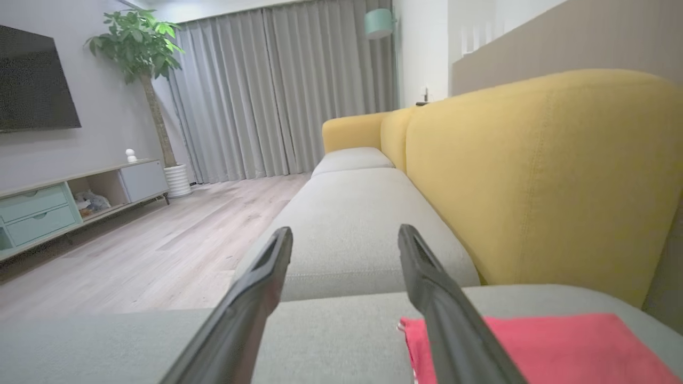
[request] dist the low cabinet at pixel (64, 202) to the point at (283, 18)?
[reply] 291 cm
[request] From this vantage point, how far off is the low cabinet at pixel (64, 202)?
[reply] 173 cm
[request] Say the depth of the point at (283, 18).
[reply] 310 cm
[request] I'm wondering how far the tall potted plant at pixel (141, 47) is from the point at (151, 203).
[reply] 158 cm
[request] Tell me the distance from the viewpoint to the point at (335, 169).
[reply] 166 cm
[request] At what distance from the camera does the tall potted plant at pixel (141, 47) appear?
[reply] 248 cm
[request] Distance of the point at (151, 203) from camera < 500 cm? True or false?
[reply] true
